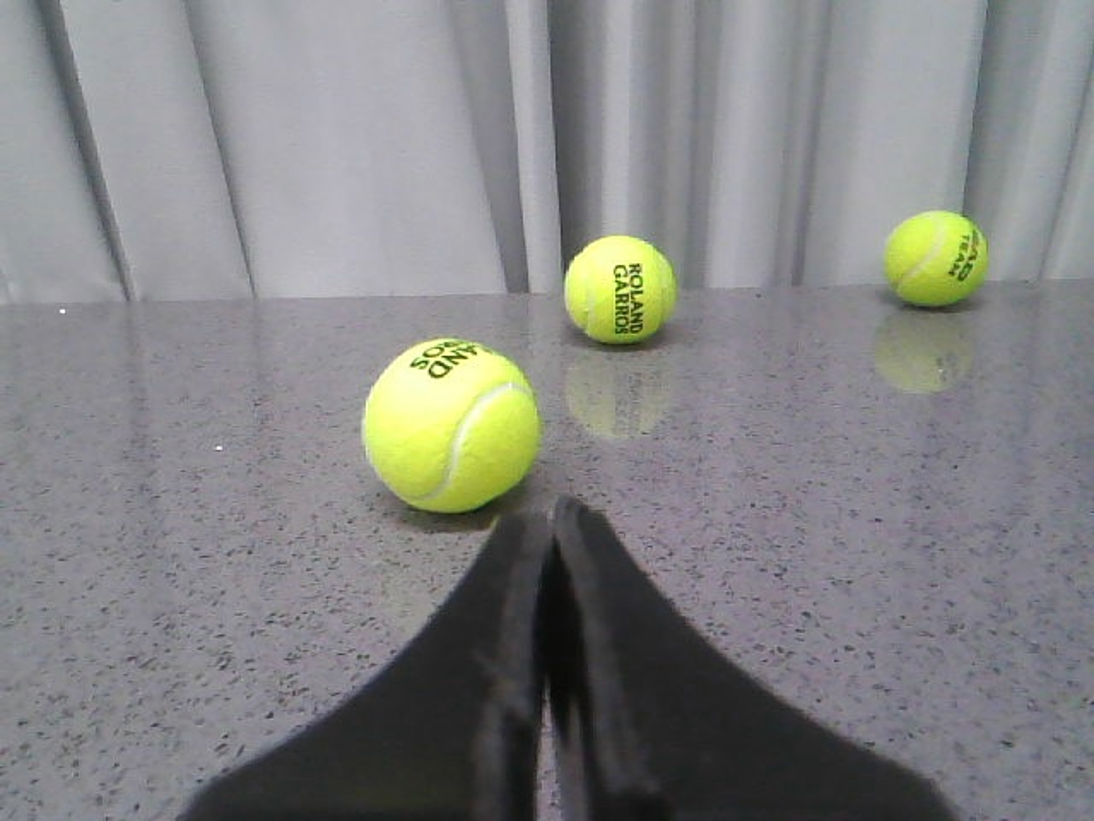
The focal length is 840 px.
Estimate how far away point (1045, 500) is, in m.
0.33
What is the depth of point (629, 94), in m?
0.61
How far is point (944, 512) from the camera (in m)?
0.33
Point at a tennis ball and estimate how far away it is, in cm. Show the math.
Position in the image: (450, 419)
Edge pixels: (363, 425), (539, 425)
Size in pixels = 539 - 363 = 176 px
Physical size ~ 6.8 cm
Depth = focal length * physical size / size in pixels = 840 * 6.8 / 176 = 32.5 cm
